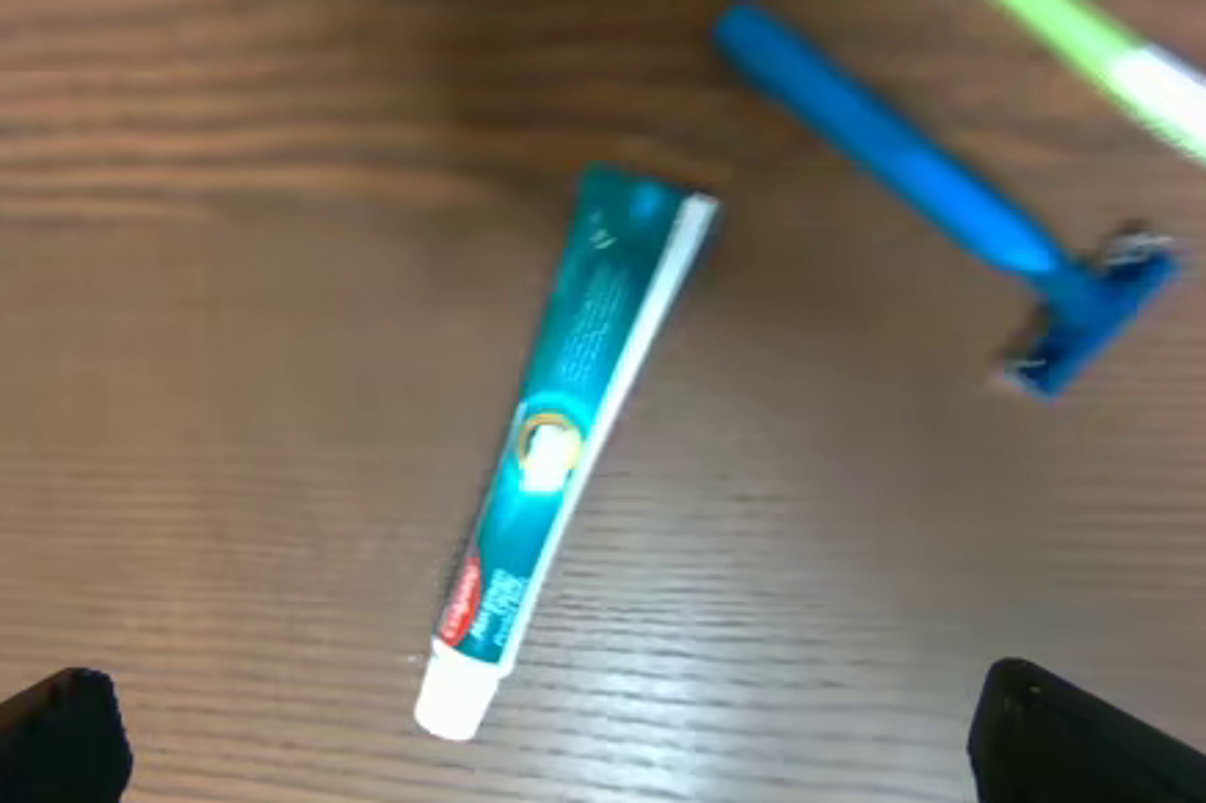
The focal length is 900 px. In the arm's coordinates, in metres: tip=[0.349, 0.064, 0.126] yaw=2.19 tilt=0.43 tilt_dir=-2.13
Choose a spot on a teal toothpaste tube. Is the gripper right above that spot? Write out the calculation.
Teal toothpaste tube: at (638, 235)
Going straight down, the gripper lands at: (614, 495)
Offset right in the image ≈ 0.006 m
Offset up in the image ≈ 0.064 m
Image right, in the arm's axes = (cos(yaw), sin(yaw)) = (cos(2.19), sin(2.19)) = (-0.580, 0.814)
Image up, in the arm's axes = (-sin(yaw), cos(yaw)) = (-0.814, -0.580)
Move = offset right · image right + offset up · image up = 0.006 · (-0.580, 0.814) + 0.064 · (-0.814, -0.580) = (-0.056, -0.032) m
New position = tip + move = (0.349, 0.064) + (-0.056, -0.032) = (0.293, 0.032) m
Distance to move = √((-0.056)² + (-0.032)²) = 0.064 m
Lined up (within 0.02 m)? 0.064 ≥ 0.02, so no
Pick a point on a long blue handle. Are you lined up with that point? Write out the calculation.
Long blue handle: at (768, 48)
Going straight down, the gripper lands at: (614, 495)
Offset right in the image ≈ 0.035 m
Offset up in the image ≈ 0.106 m
Image right, in the arm's axes = (cos(yaw), sin(yaw)) = (cos(2.19), sin(2.19)) = (-0.580, 0.814)
Image up, in the arm's axes = (-sin(yaw), cos(yaw)) = (-0.814, -0.580)
Move = offset right · image right + offset up · image up = 0.035 · (-0.580, 0.814) + 0.106 · (-0.814, -0.580) = (-0.107, -0.033) m
New position = tip + move = (0.349, 0.064) + (-0.107, -0.033) = (0.242, 0.031) m
Distance to move = √((-0.107)² + (-0.033)²) = 0.112 m
Lined up (within 0.02 m)? 0.112 ≥ 0.02, so no
